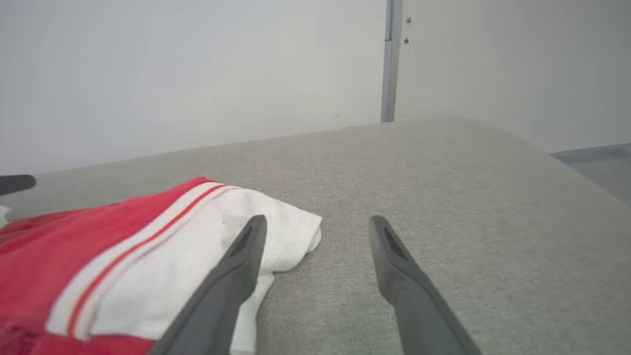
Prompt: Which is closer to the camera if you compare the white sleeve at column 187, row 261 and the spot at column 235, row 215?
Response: the white sleeve at column 187, row 261

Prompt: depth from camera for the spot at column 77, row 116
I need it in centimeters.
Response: 48.8 cm

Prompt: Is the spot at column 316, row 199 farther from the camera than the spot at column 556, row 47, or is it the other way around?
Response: the spot at column 556, row 47

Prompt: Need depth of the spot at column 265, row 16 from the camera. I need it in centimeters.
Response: 45.3 cm

